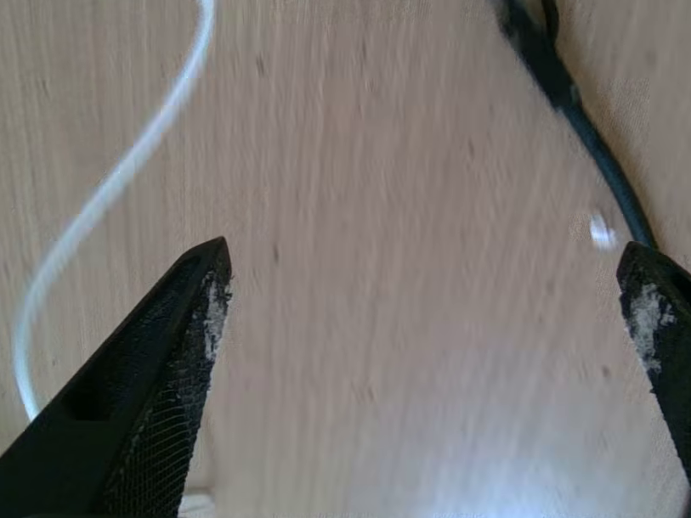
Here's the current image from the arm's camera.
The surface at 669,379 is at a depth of 4 in.
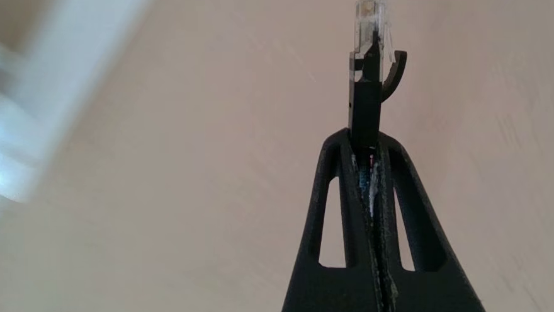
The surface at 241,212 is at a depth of 8 in.
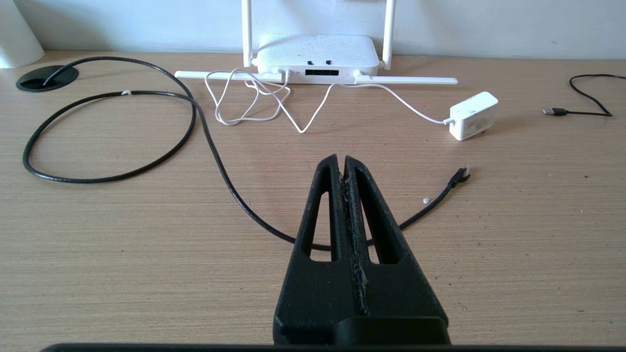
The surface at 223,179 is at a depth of 15 in.
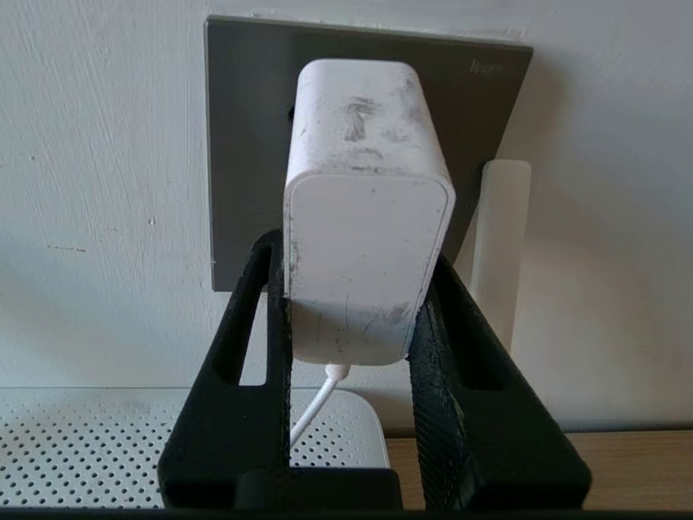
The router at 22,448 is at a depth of 7 in.
